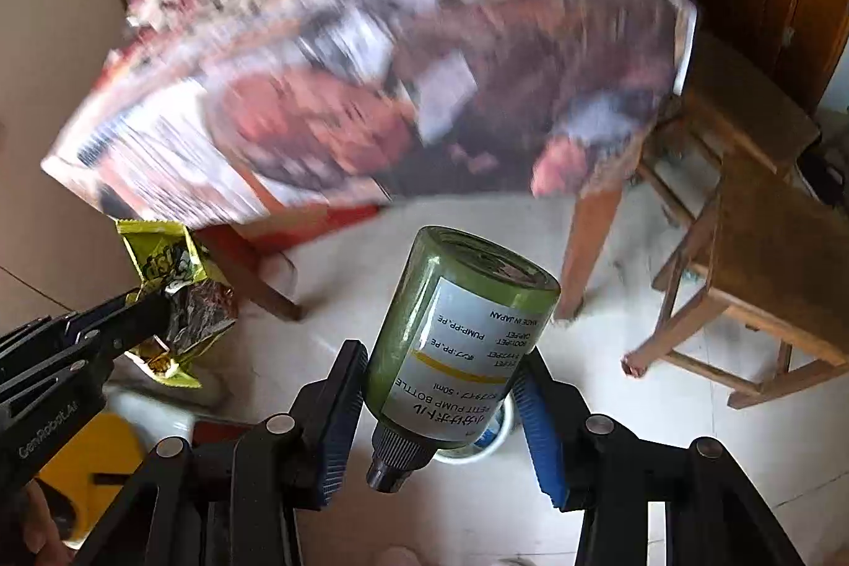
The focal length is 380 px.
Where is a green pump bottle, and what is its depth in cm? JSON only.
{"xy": [465, 326], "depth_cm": 9.1}
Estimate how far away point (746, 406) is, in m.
0.576
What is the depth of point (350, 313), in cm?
92.4
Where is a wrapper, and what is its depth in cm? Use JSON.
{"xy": [168, 270], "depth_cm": 15.2}
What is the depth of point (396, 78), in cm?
25.3
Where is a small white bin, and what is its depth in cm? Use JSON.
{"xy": [499, 437], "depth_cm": 58.3}
